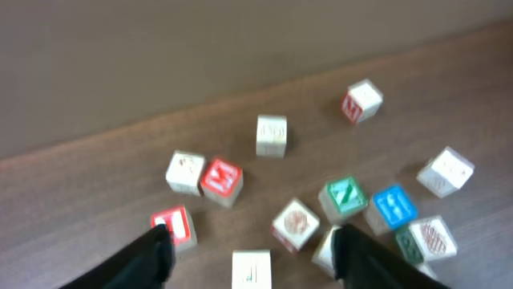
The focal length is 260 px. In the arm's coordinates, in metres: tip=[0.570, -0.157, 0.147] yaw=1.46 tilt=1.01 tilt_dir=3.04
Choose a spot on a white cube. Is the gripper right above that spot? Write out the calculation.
White cube: pixel (252, 269)
Where the gripper would land: (255, 272)
Error right in the image ≈ -0.002 m
Error up in the image ≈ 0.003 m
Image right, in the arm's axes = (cos(yaw), sin(yaw)) = (cos(1.46), sin(1.46)) = (0.111, 0.994)
Image up, in the arm's axes = (-sin(yaw), cos(yaw)) = (-0.994, 0.111)
Move = error right × image right + error up × image up = -0.002 × (0.111, 0.994) + 0.003 × (-0.994, 0.111) = (-0.003, -0.002) m
Target = tip + move = (0.570, -0.157) + (-0.003, -0.002) = (0.567, -0.159) m
Distance to move = √((-0.003)² + (-0.002)²) = 0.004 m
Lined up (within 0.02 m)? 0.004 < 0.02, so yes
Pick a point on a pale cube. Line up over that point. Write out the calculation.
Pale cube: pixel (185, 172)
Where the gripper would land: (255, 272)
Error right in the image ≈ -0.067 m
Error up in the image ≈ 0.084 m
Image right, in the arm's axes = (cos(yaw), sin(yaw)) = (cos(1.46), sin(1.46)) = (0.111, 0.994)
Image up, in the arm's axes = (-sin(yaw), cos(yaw)) = (-0.994, 0.111)
Move = error right × image right + error up × image up = -0.067 × (0.111, 0.994) + 0.084 × (-0.994, 0.111) = (-0.091, -0.057) m
Target = tip + move = (0.570, -0.157) + (-0.091, -0.057) = (0.479, -0.214) m
Distance to move = √((-0.091)² + (-0.057)²) = 0.107 m
Lined up to begin with (within 0.02 m)? 0.107 ≥ 0.02, so no
